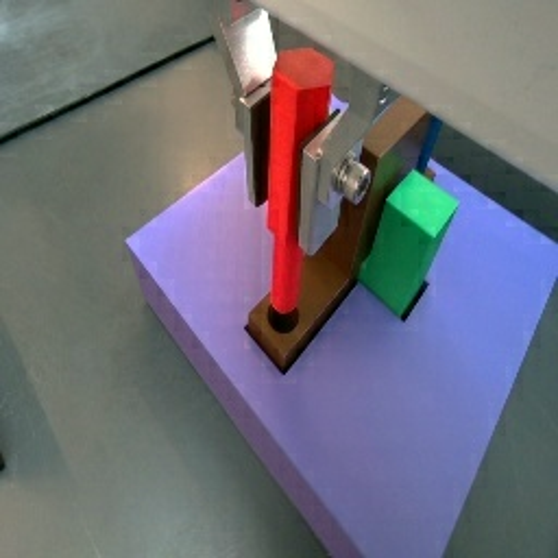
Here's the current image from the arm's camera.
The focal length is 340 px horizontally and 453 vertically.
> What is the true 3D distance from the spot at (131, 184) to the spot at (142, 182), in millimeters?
11mm
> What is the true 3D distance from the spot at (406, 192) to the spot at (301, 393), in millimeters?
103mm
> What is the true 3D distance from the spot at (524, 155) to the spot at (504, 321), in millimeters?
193mm
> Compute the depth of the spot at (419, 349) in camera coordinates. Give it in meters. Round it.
0.21m
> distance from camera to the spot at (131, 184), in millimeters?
344mm
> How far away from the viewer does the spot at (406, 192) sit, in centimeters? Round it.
19cm
